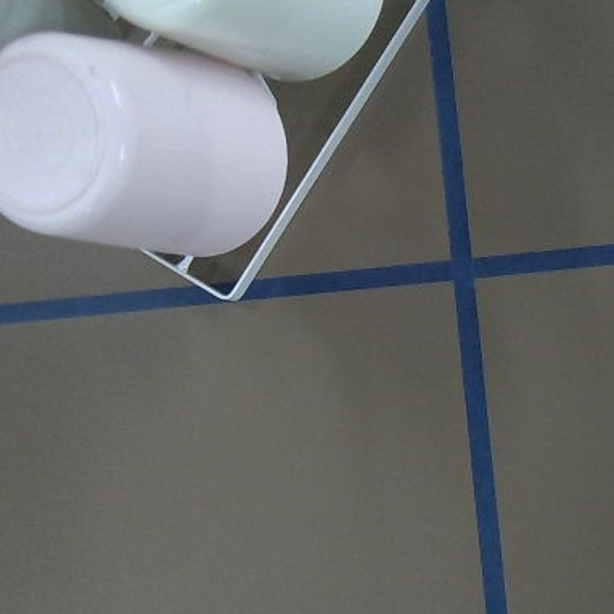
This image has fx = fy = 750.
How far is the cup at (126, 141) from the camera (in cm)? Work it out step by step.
Physical size ≈ 5.9 cm
Edge pixels: (112, 243), (140, 49)
Size in pixels = sqrt((140 - 112)^2 + (243 - 49)^2) = 196 px
Distance from the camera = focal length * physical size / size in pixels = 750 * 5.9 / 196 = 22.6 cm
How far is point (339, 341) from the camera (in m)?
0.36
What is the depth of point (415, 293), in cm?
36.0
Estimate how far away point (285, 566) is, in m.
0.36
